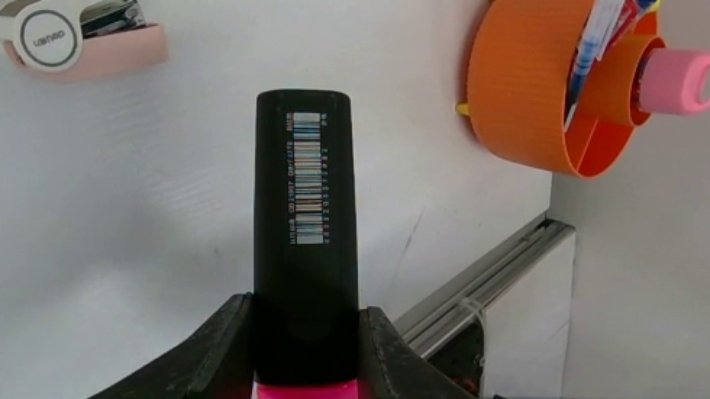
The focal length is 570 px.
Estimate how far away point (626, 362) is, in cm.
68.9
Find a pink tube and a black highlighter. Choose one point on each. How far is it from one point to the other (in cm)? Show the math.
Pink tube: at (678, 80), depth ≈ 36.4 cm
Black highlighter: at (305, 208), depth ≈ 14.0 cm
Difference in the image plane ≈ 25.2 cm
Depth difference = 36.4 − 14.0 = 22.4 cm
Distance = √(difference in the image plane² + depth difference²) = √(25.2² + 22.4²) = 33.7 cm
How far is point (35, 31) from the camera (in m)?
0.215
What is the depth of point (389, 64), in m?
0.386
